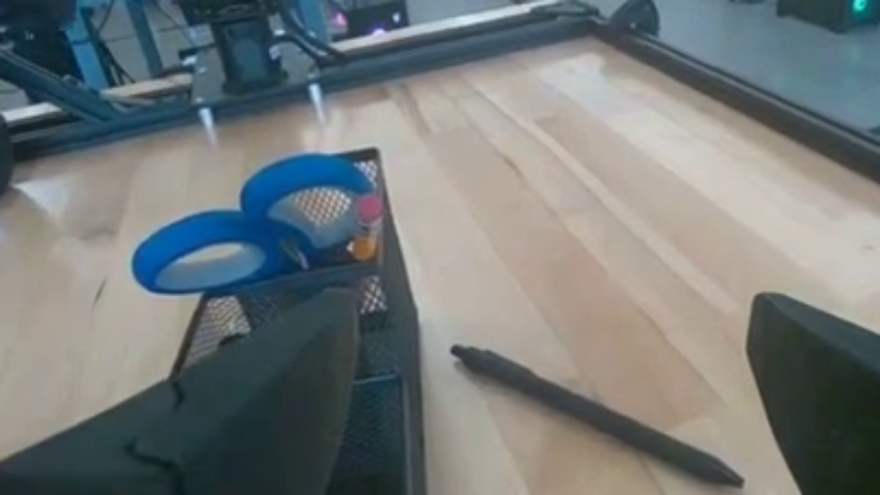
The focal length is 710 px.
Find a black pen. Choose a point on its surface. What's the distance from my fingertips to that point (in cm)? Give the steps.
Where the fingertips would meet: pixel (567, 332), depth: about 10.9 cm
Black pen: pixel (480, 360), depth: about 34.5 cm
Ahead = object depth - fingertip depth = 34.5 - 10.9 = 23.6 cm
Right of the fingertips: about -1.9 cm
Down from the fingertips: about 5.3 cm
Total distance = sqrt(ahead^2 + right^2 + down^2) = sqrt(23.6^2 + (-1.9)^2 + 5.3^2) = 24.3 cm
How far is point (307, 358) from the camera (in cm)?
8.1
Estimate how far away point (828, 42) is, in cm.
320.3
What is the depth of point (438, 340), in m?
0.37
